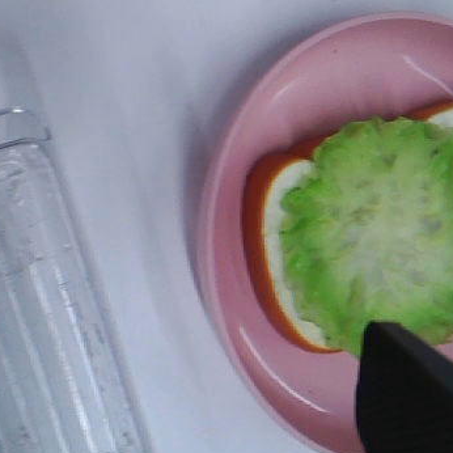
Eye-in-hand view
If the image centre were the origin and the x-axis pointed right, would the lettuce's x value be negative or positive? Positive.
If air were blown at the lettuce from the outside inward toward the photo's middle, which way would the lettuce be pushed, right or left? Left.
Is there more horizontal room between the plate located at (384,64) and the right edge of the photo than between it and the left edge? No.
